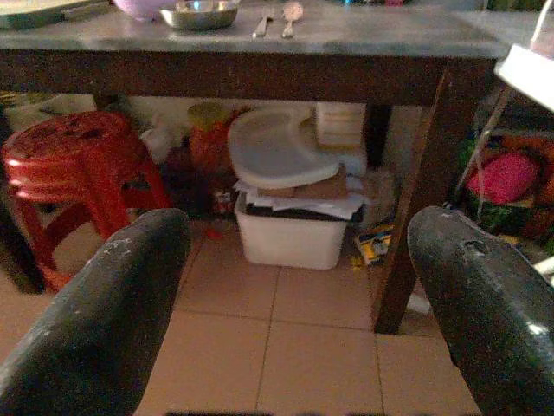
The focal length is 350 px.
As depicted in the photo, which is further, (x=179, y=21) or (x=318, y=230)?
(x=318, y=230)

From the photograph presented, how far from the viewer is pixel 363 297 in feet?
3.187

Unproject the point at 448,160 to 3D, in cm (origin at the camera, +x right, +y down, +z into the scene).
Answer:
(27.2, -7.5, 56.1)

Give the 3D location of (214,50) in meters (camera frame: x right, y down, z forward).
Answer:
(-0.092, -0.223, 0.499)

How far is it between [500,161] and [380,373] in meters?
0.636

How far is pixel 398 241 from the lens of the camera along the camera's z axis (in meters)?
0.702

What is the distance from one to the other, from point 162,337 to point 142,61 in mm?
541

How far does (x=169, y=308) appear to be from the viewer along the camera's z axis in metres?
0.086

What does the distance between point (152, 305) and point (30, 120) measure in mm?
1189

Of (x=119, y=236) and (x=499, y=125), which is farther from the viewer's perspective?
(x=499, y=125)

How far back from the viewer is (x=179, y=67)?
0.525 meters

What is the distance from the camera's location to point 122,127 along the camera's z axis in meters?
0.839

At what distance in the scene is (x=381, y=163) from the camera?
1.137 meters

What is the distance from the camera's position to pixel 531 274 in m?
0.065

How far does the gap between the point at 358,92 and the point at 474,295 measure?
49.0cm

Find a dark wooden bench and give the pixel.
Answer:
(260, 73)

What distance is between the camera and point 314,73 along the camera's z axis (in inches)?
19.88

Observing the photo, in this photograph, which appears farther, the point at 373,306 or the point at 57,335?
the point at 373,306

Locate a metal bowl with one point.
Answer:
(200, 13)
